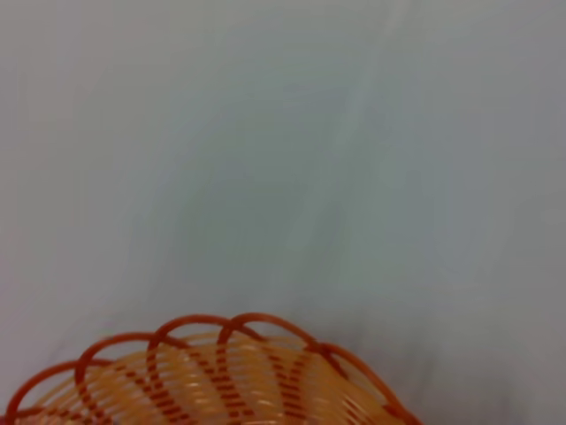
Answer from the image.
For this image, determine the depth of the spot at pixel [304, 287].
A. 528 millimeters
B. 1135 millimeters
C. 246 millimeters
C

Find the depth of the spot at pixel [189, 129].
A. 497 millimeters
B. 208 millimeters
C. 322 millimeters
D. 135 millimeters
C

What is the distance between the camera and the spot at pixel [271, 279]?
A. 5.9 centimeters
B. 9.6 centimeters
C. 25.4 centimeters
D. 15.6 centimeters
C

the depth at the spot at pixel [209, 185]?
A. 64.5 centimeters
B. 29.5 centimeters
B

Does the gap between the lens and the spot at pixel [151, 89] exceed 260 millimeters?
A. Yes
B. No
A

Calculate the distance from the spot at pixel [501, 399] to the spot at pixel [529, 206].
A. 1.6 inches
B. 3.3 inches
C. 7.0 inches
B

